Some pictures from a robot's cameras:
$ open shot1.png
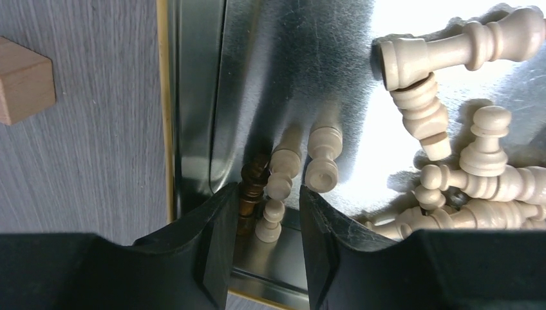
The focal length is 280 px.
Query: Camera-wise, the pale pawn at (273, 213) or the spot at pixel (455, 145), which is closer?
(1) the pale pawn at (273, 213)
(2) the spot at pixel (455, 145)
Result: 2
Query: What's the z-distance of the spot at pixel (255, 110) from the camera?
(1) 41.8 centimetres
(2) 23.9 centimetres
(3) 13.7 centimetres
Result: 3
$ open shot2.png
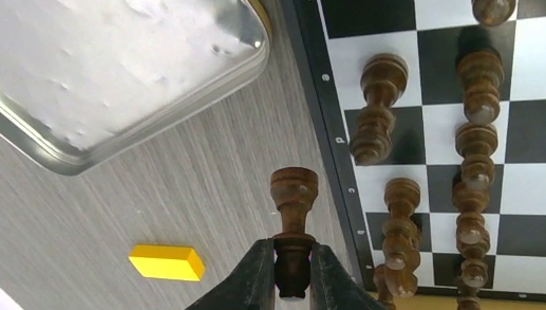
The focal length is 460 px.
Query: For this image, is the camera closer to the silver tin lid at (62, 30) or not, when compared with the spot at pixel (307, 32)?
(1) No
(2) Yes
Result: 1
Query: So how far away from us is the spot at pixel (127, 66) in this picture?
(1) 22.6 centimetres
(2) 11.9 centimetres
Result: 1
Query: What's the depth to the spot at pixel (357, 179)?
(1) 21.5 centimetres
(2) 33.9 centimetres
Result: 1
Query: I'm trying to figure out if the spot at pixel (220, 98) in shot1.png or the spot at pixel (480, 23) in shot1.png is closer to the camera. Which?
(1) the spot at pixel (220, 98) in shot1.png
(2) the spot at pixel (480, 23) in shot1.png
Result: 2
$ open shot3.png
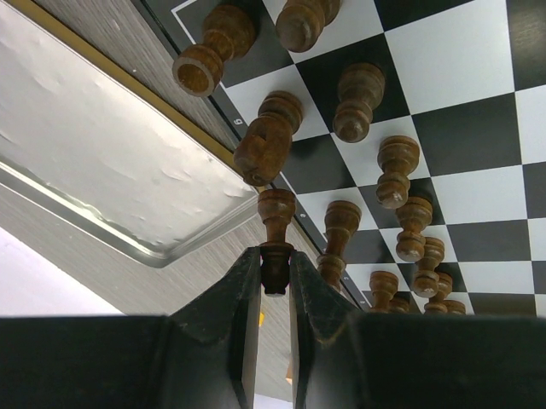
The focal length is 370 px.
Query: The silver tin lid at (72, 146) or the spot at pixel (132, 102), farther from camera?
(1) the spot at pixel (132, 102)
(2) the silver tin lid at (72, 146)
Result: 2
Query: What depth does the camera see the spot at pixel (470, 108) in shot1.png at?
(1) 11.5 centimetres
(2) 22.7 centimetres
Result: 1
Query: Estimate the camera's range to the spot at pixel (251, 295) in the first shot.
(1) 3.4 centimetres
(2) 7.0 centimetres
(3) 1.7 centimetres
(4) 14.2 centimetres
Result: 4
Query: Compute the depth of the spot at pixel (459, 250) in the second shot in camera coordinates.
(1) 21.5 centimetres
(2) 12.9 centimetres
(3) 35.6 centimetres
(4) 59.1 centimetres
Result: 1
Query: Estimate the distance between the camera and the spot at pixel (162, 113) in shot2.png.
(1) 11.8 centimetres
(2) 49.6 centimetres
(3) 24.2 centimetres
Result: 3
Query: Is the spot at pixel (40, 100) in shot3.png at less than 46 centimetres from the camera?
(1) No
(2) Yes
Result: 2
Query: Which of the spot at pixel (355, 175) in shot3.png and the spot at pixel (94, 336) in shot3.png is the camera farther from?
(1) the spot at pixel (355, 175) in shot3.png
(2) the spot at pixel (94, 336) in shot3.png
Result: 1
